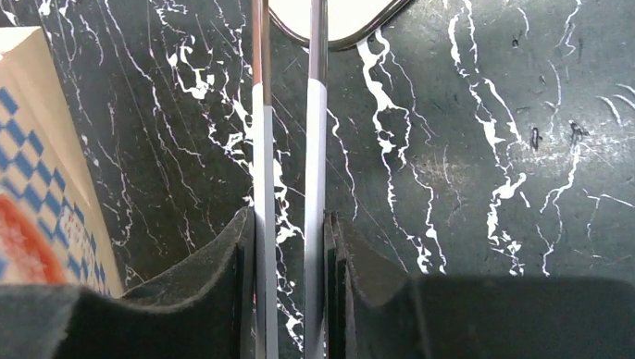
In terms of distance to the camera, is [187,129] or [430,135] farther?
[187,129]

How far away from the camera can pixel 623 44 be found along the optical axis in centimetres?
21.0

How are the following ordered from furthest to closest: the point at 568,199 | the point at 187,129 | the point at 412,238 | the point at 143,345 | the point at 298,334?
the point at 298,334 → the point at 187,129 → the point at 412,238 → the point at 568,199 → the point at 143,345

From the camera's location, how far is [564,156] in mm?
237

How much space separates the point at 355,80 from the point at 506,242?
5.75 inches

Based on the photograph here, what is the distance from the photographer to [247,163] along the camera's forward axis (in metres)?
0.308

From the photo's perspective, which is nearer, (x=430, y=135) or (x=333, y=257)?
(x=333, y=257)

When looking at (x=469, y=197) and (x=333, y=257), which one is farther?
(x=469, y=197)

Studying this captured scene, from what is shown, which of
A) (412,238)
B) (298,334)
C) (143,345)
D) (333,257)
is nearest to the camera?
(143,345)

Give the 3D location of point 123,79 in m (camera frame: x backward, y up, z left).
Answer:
(-0.319, 0.081, 0.156)

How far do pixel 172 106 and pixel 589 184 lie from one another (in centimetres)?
29.2

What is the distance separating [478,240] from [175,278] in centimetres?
23.3

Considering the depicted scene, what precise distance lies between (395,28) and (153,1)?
17.7 centimetres

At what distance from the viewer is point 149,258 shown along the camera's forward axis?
1.235 ft

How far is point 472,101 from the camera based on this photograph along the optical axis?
243 millimetres

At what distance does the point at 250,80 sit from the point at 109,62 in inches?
4.94

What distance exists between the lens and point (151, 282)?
0.082m

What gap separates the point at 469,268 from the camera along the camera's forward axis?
0.916 ft

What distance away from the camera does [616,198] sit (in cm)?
23.5

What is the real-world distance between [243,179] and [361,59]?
129 millimetres

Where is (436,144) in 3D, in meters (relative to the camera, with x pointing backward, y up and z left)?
(-0.258, 0.022, -0.077)

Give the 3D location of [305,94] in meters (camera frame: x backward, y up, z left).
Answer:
(-0.275, 0.058, 0.008)

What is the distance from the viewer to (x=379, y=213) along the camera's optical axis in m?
0.287
